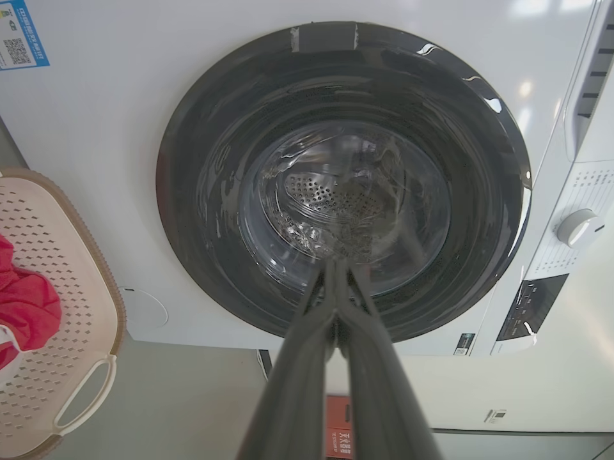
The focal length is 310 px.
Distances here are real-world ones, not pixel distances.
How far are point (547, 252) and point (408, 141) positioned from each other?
308 mm

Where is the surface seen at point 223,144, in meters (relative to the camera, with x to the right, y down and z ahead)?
(-0.111, -0.115, 0.438)

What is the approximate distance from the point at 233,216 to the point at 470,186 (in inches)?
13.68

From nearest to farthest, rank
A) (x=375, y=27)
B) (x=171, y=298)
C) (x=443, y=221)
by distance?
(x=375, y=27), (x=443, y=221), (x=171, y=298)

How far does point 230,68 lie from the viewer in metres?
0.392

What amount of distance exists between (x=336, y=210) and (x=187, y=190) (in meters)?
0.223

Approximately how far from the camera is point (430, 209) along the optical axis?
449 mm

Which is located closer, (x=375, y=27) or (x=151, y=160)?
(x=375, y=27)

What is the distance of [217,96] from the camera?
1.340 feet

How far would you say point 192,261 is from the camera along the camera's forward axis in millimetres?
520

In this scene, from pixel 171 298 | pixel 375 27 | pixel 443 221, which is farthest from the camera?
pixel 171 298

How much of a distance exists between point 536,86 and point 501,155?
8.8cm

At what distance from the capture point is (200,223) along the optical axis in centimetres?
49.0

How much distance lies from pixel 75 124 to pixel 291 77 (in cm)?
31.9

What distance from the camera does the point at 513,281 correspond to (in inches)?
19.91

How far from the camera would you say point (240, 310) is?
0.571 meters

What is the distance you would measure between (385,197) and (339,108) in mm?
156

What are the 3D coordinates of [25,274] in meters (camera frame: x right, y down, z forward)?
(-0.388, 0.062, 0.455)

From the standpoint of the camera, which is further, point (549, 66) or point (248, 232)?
point (248, 232)

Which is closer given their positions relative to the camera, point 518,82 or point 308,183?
point 518,82

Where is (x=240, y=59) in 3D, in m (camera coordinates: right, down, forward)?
(-0.079, -0.202, 0.385)

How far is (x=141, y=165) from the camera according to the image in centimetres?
48.6

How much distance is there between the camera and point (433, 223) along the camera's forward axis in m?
0.458
